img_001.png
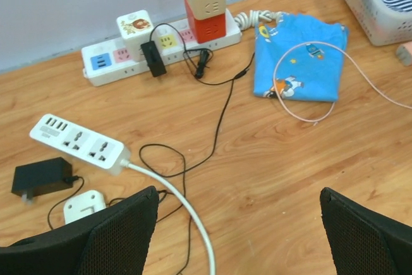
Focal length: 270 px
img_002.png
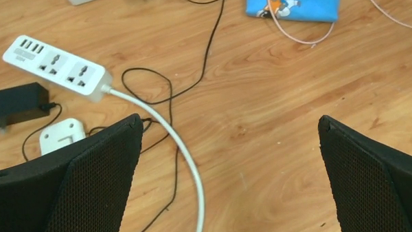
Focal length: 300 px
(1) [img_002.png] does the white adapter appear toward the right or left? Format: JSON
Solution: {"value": "left"}
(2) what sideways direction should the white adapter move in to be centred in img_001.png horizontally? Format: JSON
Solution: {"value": "right"}
